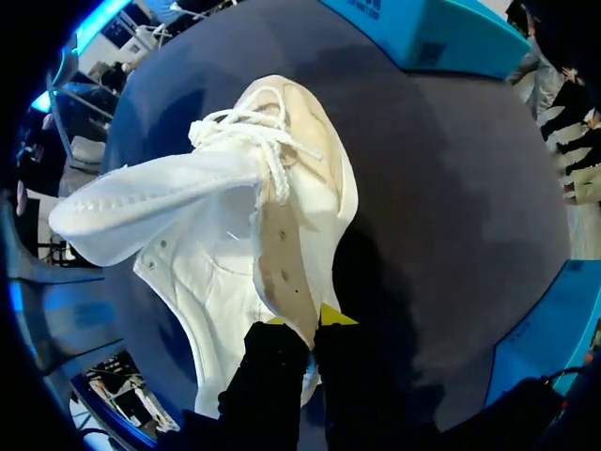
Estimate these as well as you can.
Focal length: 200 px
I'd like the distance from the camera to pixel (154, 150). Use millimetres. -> 222
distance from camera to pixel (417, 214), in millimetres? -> 178
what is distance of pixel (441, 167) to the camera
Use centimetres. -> 17.7
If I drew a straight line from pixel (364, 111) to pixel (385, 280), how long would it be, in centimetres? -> 18.4
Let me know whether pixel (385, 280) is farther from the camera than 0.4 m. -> no
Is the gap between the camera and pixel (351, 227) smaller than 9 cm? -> no
